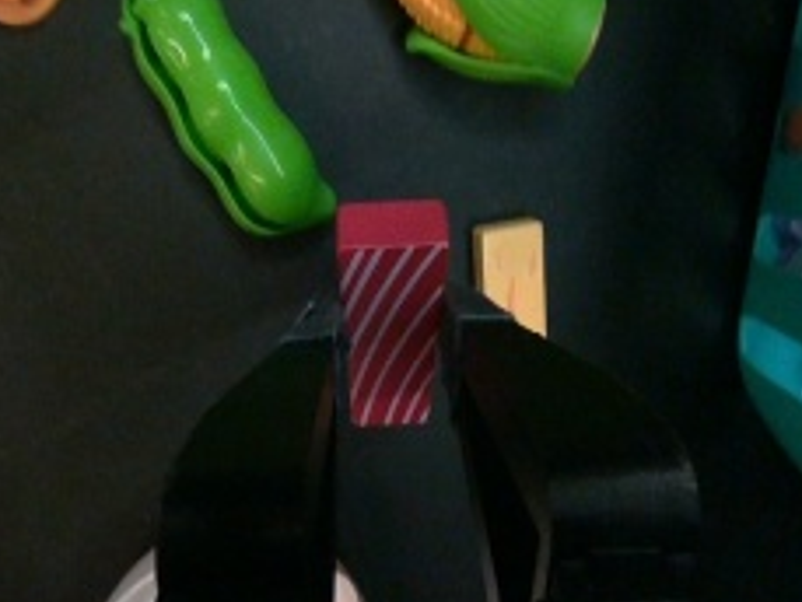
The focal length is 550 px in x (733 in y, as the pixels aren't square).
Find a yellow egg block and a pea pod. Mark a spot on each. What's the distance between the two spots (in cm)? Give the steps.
Yellow egg block: at (509, 274), depth ≈ 20.8 cm
Pea pod: at (229, 92), depth ≈ 16.7 cm
Gap in the image plane ≈ 10.5 cm
Depth gap = 20.8 - 16.7 = 4.1 cm
Total distance = √(gap in the image plane² + depth gap²) = √(10.5² + 4.1²) = 11.3 cm
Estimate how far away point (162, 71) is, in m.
0.168
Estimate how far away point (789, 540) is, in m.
0.254
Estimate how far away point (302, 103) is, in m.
0.196
